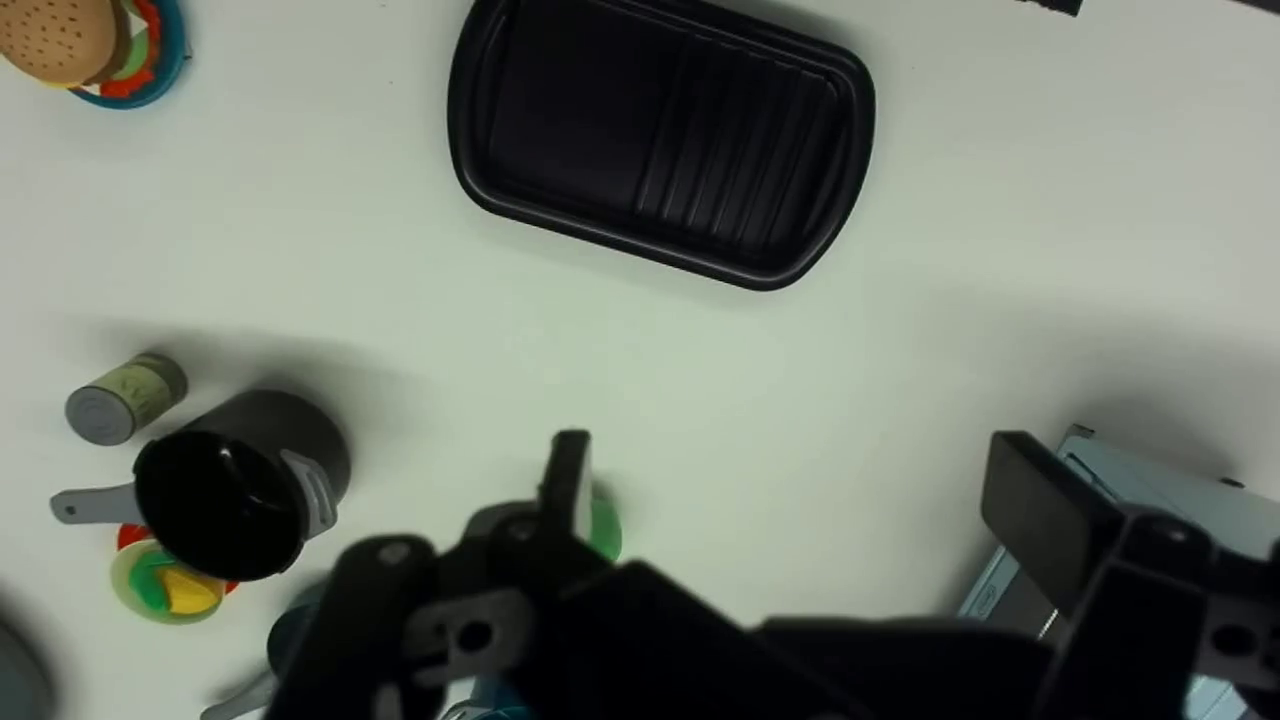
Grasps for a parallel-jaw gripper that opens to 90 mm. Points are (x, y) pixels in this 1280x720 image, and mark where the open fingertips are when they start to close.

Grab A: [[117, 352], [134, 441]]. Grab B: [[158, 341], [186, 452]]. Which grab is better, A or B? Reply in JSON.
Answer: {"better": "A", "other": "slips"}

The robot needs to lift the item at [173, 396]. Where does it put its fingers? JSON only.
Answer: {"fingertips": [[114, 340], [140, 451]]}

